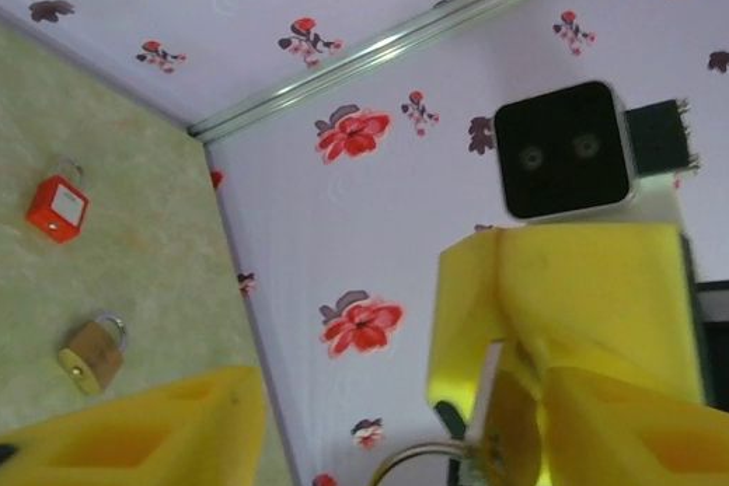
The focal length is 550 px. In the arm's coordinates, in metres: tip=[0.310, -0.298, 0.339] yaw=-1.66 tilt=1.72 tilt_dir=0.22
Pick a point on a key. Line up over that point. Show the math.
Key: at (491, 457)
Going straight down, the gripper lands at: (401, 359)
Offset right in the picture: about 0.012 m
Offset up in the picture: about -0.015 m
Picture right, in the arm's axes = (cos(yaw), sin(yaw)) = (cos(-1.66), sin(-1.66)) = (-0.089, -0.996)
Picture up, in the arm's axes = (-sin(yaw), cos(yaw)) = (0.996, -0.089)
Move = offset right * picture right + offset up * picture up = 0.012 * (-0.089, -0.996) + (-0.015) * (0.996, -0.089) = (-0.016, -0.011) m
New position = tip + move = (0.310, -0.298) + (-0.016, -0.011) = (0.294, -0.309) m
Length of the move = sqrt((-0.016)^2 + (-0.011)^2) = 0.019 m
Lined up before moving (within 0.02 m)? 0.019 < 0.02, so yes
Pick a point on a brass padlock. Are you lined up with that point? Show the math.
Brass padlock: at (91, 353)
Going straight down, the gripper lands at: (401, 359)
Offset right in the picture: about 0.034 m, ignoring height (the point only appears left of the landing spot because of the viewpoint)
Offset up in the picture: about 0.313 m
Picture right, in the arm's axes = (cos(yaw), sin(yaw)) = (cos(-1.66), sin(-1.66)) = (-0.089, -0.996)
Picture up, in the arm's axes = (-sin(yaw), cos(yaw)) = (0.996, -0.089)
Move = offset right * picture right + offset up * picture up = 0.034 * (-0.089, -0.996) + 0.313 * (0.996, -0.089) = (0.309, -0.062) m
New position = tip + move = (0.310, -0.298) + (0.309, -0.062) = (0.619, -0.360) m
Length of the move = sqrt(0.309^2 + (-0.062)^2) = 0.315 m
Lined up (within 0.02 m)? 0.315 >= 0.02, so no
